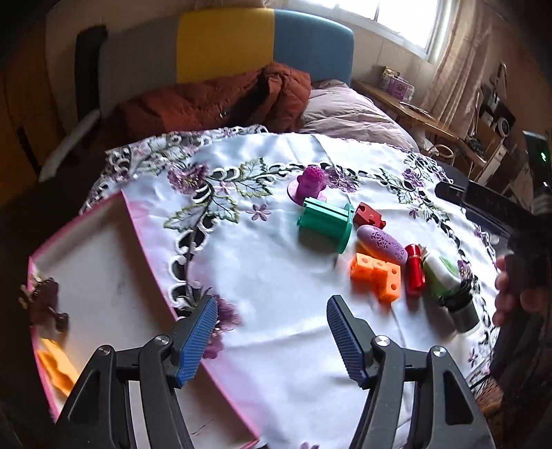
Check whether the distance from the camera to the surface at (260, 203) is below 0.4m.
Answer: yes
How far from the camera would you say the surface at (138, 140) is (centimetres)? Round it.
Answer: roughly 44cm
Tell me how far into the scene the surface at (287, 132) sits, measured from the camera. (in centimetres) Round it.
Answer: roughly 53cm
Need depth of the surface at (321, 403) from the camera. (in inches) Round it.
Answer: roughly 6in
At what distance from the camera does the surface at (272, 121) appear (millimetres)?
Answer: roughly 518mm
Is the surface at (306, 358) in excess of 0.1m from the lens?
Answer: yes
